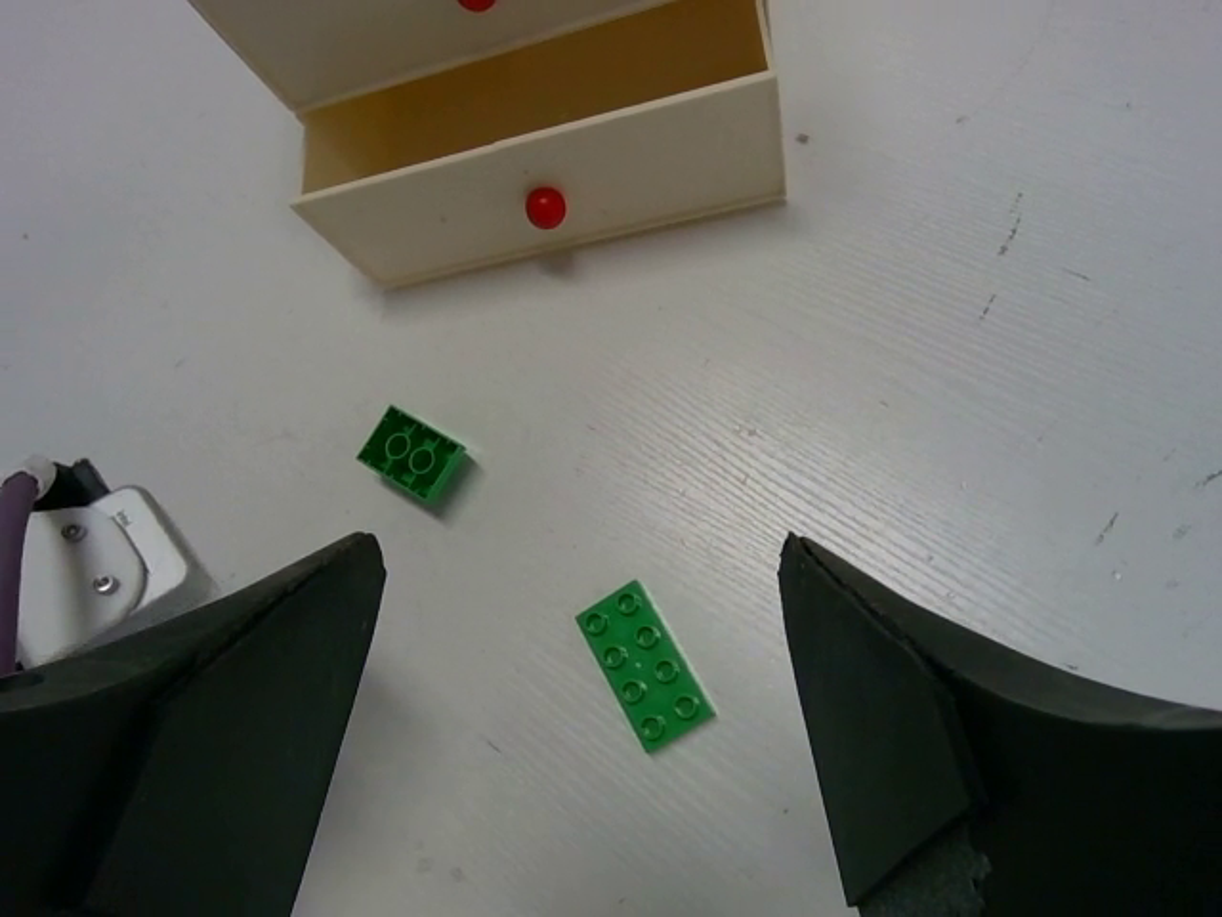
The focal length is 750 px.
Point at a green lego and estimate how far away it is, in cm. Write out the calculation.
Pixel: (663, 702)
Endpoints: (604, 600), (681, 734)
Size in the image = sqrt((681 - 604)**2 + (734 - 600)**2) = 155 px
True size ~ 6.3 cm
Distance from the camera = focal length * true size / size in the image = 750 * 6.3 / 155 = 30.5 cm
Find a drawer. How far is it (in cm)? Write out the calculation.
Pixel: (642, 115)
Endpoints: (300, 197), (775, 89)
Size in the image = sqrt((775 - 300)**2 + (197 - 89)**2) = 487 px
True size ~ 21.6 cm
Distance from the camera = focal length * true size / size in the image = 750 * 21.6 / 487 = 33.3 cm
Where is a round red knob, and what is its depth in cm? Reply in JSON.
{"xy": [545, 201], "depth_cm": 34.7}
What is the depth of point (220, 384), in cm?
43.0
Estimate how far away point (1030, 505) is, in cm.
29.4
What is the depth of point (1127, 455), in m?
0.290
